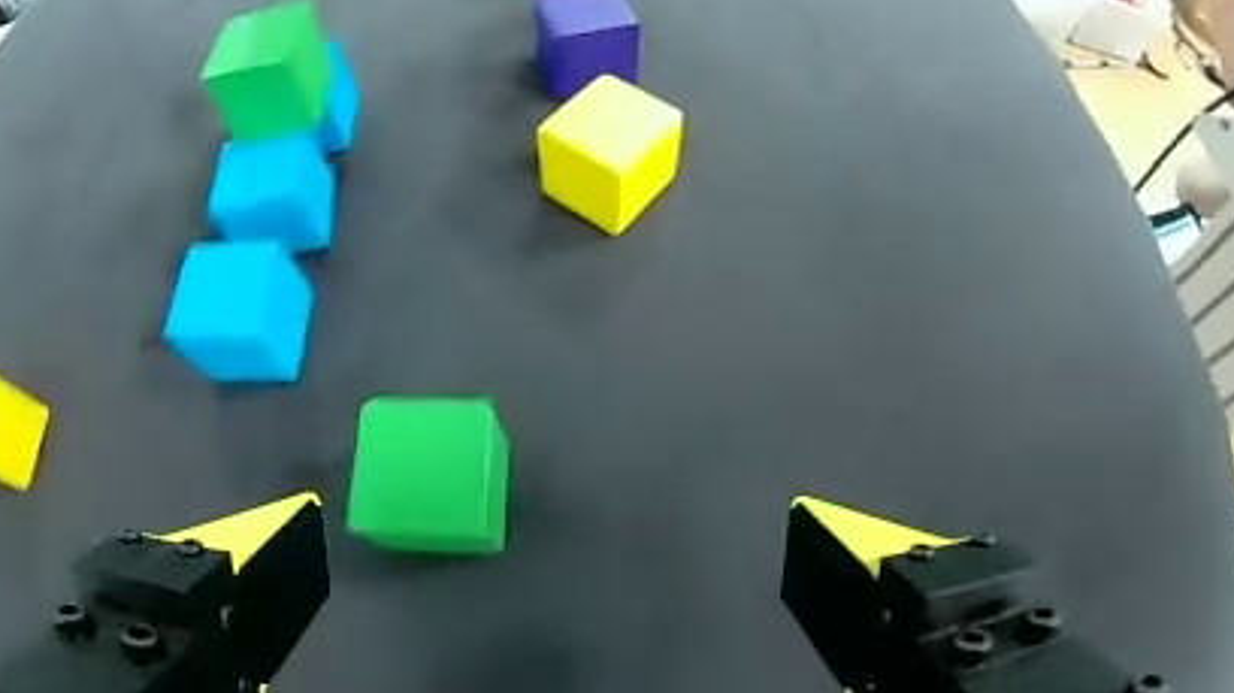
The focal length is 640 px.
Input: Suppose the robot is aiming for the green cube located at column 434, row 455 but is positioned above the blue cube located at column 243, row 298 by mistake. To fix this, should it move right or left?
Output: right
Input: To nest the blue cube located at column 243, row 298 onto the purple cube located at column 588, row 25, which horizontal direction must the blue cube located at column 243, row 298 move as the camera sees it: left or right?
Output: right
